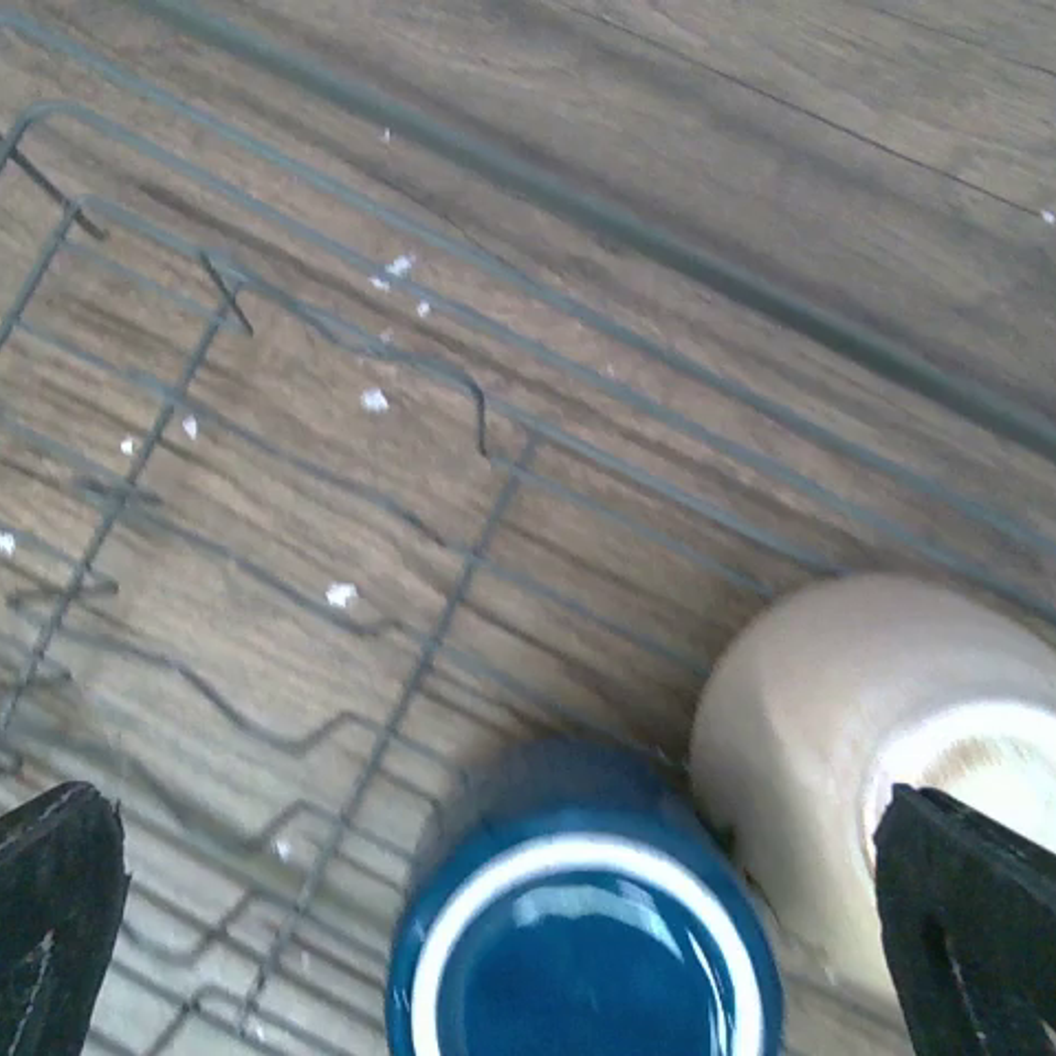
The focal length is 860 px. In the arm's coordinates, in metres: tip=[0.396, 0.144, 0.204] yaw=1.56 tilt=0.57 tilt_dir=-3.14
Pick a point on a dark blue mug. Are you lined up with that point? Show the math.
Dark blue mug: at (581, 922)
Spot straight below the gripper: (501, 707)
Gap right in the image: about 0.016 m
Gap up in the image: about -0.036 m
Image right, in the arm's axes = (cos(yaw), sin(yaw)) = (cos(1.56), sin(1.56)) = (0.011, 1.000)
Image up, in the arm's axes = (-sin(yaw), cos(yaw)) = (-1.000, 0.011)
Move = gap right * image right + gap up * image up = 0.016 * (0.011, 1.000) + (-0.036) * (-1.000, 0.011) = (0.036, 0.016) m
New position = tip + move = (0.396, 0.144) + (0.036, 0.016) = (0.432, 0.160) m
Length of the move = sqrt(0.036^2 + 0.016^2) = 0.039 m
Lined up (within 0.02 m)? 0.039 >= 0.02, so no
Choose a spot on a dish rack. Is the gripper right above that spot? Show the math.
Dish rack: at (302, 496)
Spot straight below the gripper: (501, 707)
Gap right in the image: about -0.068 m
Gap up in the image: about 0.070 m
Image right, in the arm's axes = (cos(yaw), sin(yaw)) = (cos(1.56), sin(1.56)) = (0.011, 1.000)
Image up, in the arm's axes = (-sin(yaw), cos(yaw)) = (-1.000, 0.011)
Move = gap right * image right + gap up * image up = -0.068 * (0.011, 1.000) + 0.070 * (-1.000, 0.011) = (-0.071, -0.067) m
New position = tip + move = (0.396, 0.144) + (-0.071, -0.067) = (0.325, 0.077) m
Length of the move = sqrt((-0.071)^2 + (-0.067)^2) = 0.098 m
Lined up (within 0.02 m)? 0.098 >= 0.02, so no
